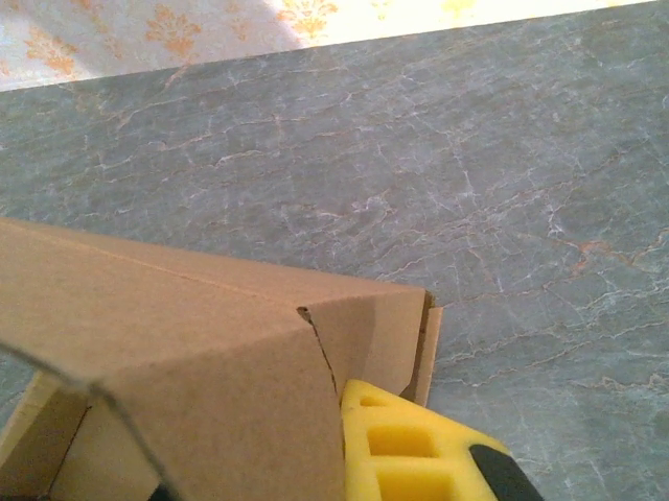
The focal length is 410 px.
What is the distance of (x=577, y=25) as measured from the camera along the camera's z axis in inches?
14.61

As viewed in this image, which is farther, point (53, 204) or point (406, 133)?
point (53, 204)

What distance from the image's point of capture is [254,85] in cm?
40.5

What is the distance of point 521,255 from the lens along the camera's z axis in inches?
10.18

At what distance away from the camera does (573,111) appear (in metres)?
0.316

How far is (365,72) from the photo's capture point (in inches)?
15.18

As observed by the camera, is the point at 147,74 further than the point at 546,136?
Yes

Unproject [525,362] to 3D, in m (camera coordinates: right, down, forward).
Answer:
(0.103, 0.064, 0.224)

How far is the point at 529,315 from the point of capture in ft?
0.778

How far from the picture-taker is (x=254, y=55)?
433 mm

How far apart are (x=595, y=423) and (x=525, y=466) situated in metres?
0.042

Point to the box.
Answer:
(178,344)

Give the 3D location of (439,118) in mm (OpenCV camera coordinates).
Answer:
(83, -106, 336)

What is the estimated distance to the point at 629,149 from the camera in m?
0.288

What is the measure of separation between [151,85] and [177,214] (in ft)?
0.655

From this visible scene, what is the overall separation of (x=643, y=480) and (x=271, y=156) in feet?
1.029

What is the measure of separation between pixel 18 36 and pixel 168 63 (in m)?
0.153

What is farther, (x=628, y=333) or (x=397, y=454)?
(x=628, y=333)
